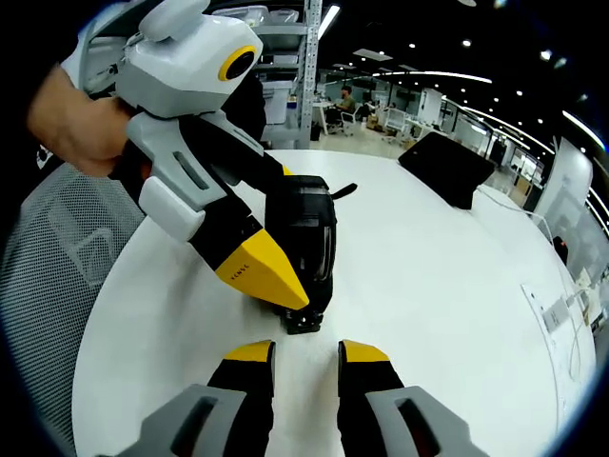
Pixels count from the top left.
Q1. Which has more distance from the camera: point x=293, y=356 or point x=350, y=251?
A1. point x=350, y=251

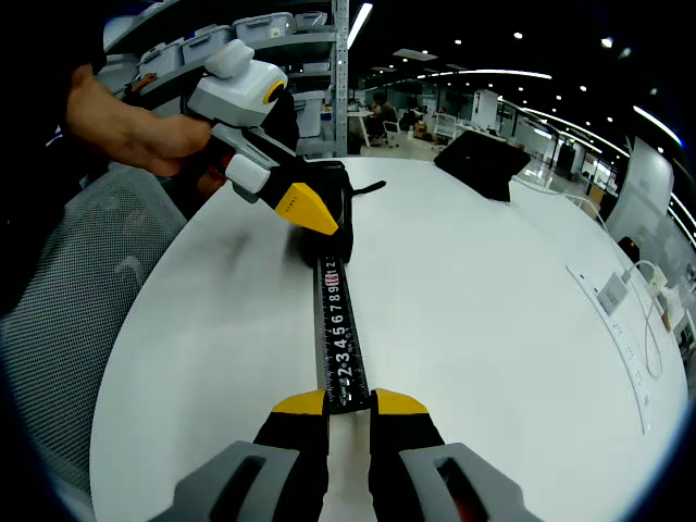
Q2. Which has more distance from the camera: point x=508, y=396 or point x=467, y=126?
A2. point x=467, y=126

